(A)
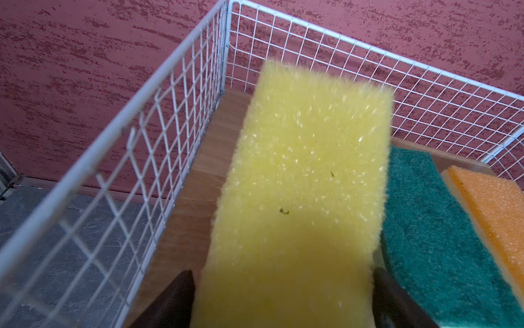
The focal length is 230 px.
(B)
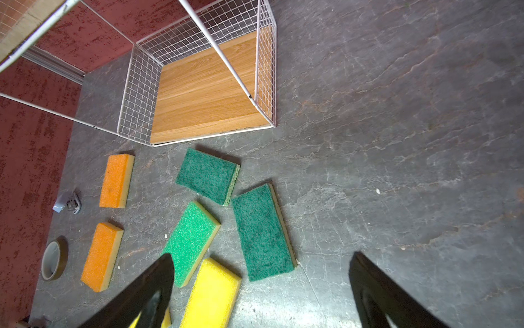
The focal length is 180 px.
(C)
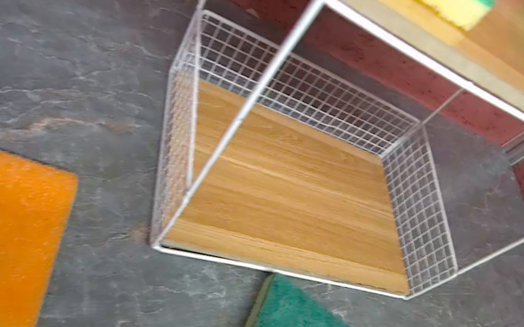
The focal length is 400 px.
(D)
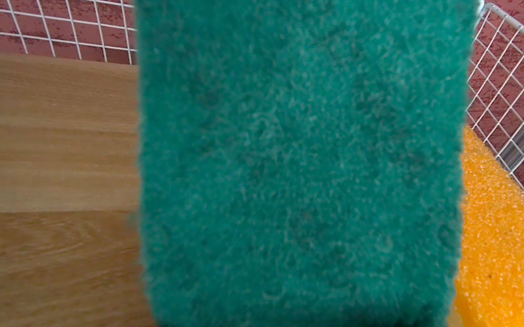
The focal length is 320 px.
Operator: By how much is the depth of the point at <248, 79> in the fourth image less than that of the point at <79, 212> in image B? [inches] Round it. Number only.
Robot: 17
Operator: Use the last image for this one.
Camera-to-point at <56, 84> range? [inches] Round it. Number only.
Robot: 7
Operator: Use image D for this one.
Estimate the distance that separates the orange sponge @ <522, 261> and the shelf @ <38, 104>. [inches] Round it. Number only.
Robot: 9
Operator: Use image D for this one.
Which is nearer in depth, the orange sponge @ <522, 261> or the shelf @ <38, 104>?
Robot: orange sponge
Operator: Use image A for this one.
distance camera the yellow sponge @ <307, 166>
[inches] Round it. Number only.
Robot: 4
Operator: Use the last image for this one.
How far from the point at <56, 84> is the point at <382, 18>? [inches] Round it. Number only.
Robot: 7
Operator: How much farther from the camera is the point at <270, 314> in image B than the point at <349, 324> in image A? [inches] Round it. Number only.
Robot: 7
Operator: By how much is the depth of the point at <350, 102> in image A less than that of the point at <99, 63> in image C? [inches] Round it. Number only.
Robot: 12
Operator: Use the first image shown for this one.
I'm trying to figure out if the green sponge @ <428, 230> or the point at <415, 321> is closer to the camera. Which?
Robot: point at <415, 321>
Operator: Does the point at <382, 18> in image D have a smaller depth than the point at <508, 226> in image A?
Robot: yes
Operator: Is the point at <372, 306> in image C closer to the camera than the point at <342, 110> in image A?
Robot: no
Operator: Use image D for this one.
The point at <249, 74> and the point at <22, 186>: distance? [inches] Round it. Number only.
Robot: 5
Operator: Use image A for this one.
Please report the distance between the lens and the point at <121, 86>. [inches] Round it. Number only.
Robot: 15
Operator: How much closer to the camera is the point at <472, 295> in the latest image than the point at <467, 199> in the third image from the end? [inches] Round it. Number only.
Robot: 4
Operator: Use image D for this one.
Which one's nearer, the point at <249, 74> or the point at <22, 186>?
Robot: point at <249, 74>
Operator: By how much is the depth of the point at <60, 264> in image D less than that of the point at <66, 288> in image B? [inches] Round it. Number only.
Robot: 13
